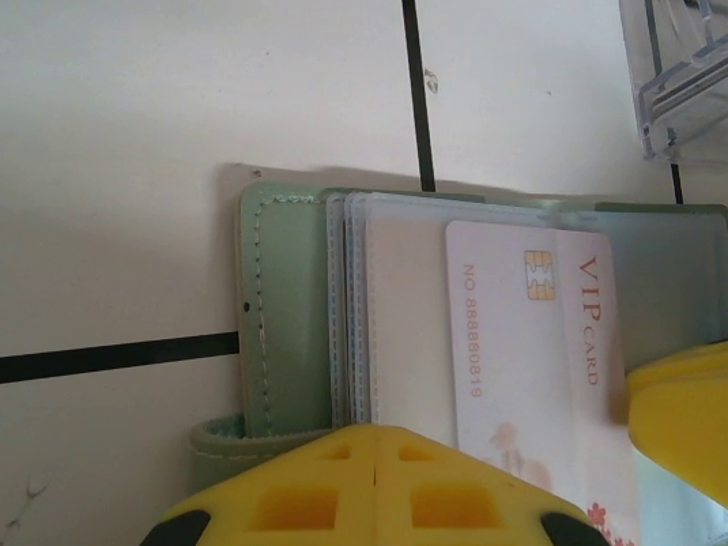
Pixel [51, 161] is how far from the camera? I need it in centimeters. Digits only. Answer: 8.7
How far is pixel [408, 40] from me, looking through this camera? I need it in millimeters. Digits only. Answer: 124
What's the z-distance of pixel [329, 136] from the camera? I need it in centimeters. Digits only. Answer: 11.2
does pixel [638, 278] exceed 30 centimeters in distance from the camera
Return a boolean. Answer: False
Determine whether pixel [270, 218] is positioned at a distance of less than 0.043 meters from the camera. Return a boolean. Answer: False
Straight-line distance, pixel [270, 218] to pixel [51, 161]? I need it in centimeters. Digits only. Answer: 3.8
